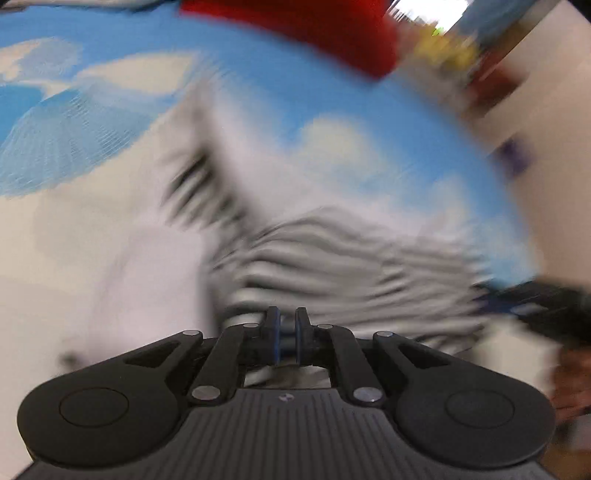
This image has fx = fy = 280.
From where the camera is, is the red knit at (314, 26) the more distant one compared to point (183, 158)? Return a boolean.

true

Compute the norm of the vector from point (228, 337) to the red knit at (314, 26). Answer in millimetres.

685 mm

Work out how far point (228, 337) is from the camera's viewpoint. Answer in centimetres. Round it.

9 cm

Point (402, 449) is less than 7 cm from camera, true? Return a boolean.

true

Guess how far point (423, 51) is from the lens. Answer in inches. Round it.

37 in

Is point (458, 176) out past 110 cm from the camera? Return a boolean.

false

